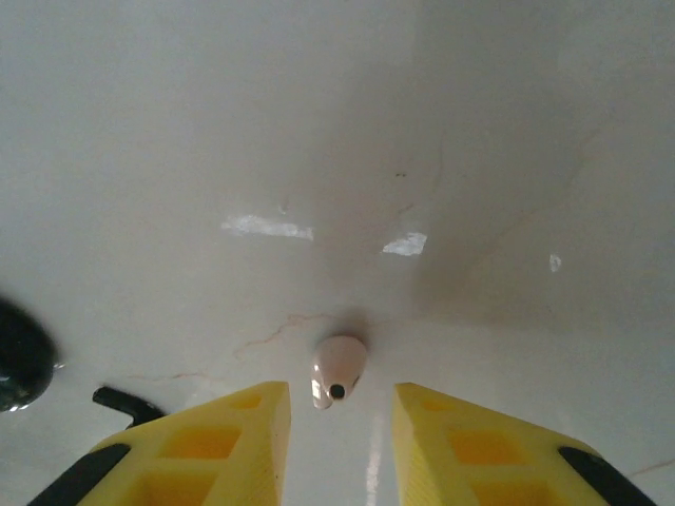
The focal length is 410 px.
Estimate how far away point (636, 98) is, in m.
0.067
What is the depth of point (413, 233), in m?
0.091
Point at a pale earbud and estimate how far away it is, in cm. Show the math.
Location: (339, 369)
Opposite edges: (339, 334), (339, 400)
Span in pixels = 400 - 334 = 66 px
Actual span ≈ 1.8 cm
Distance = focal length * actual span / span in pixels = 410 * 1.8 / 66 = 11.2 cm
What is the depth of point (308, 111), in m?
0.082
